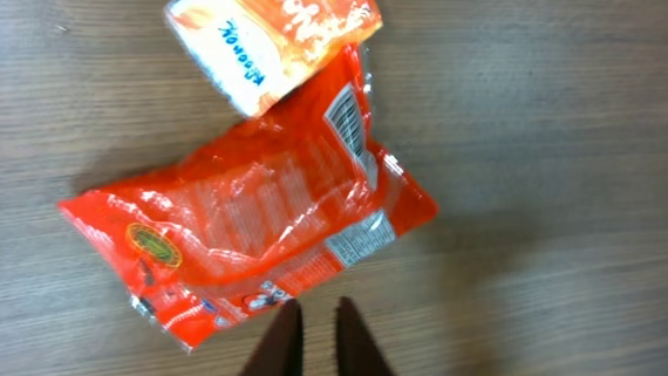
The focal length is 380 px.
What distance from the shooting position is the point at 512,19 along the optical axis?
0.657ft

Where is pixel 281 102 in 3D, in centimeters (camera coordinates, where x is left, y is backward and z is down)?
(2.4, -17.3, -3.9)

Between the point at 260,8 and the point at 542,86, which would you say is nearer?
the point at 260,8

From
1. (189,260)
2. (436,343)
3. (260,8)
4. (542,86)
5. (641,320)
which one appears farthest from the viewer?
(641,320)

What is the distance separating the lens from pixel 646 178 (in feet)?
0.914

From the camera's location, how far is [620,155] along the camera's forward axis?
0.858 ft

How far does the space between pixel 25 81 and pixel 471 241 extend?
259 mm

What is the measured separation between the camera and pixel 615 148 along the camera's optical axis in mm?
258

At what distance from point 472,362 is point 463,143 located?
19.6cm

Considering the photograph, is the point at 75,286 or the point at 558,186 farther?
the point at 558,186

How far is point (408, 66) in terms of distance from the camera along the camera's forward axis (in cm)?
19.6

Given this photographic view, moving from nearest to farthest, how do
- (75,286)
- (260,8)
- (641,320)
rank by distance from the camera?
(260,8) → (75,286) → (641,320)

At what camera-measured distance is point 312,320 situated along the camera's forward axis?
250 millimetres

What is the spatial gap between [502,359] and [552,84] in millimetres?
229

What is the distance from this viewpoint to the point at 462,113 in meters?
0.215

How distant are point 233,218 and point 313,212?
0.035m

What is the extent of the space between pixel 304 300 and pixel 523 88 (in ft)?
0.597

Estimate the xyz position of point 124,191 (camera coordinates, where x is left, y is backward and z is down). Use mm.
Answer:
(91, -161, 2)

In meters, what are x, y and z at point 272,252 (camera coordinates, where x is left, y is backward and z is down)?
(0.027, -0.167, 0.028)

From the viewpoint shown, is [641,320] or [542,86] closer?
[542,86]

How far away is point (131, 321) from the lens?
21.5 centimetres

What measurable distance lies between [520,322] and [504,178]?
0.458ft

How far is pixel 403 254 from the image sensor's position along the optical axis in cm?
24.7
